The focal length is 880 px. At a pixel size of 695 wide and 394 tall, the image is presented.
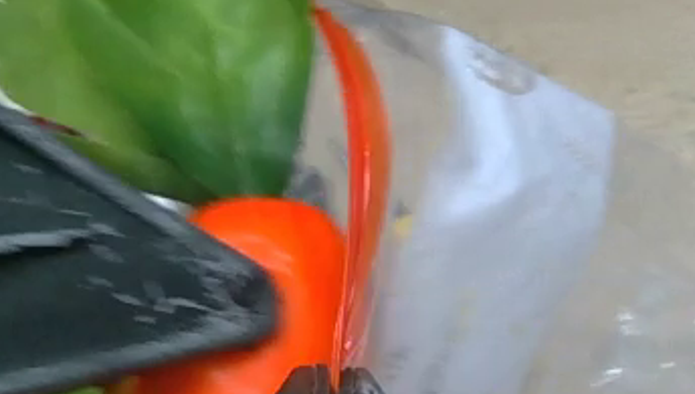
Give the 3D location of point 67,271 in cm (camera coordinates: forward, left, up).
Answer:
(14.4, 4.6, -1.2)

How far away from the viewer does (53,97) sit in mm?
189

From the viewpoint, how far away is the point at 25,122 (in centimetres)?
14.5

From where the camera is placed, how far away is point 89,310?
14.4cm

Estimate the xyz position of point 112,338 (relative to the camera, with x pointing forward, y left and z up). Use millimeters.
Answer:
(144, 39, -23)

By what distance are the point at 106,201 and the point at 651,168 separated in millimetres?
286

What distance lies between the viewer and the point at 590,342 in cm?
34.5

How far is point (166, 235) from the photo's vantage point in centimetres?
15.3

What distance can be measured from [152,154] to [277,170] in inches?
1.06

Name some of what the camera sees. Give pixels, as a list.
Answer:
- thin orange-red zipper strip [360,158]
- clear crinkly zip-top bag [526,199]

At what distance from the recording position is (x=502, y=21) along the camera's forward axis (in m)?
0.446

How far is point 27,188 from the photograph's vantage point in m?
0.145

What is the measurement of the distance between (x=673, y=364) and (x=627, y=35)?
0.545ft

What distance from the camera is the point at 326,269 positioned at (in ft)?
0.549
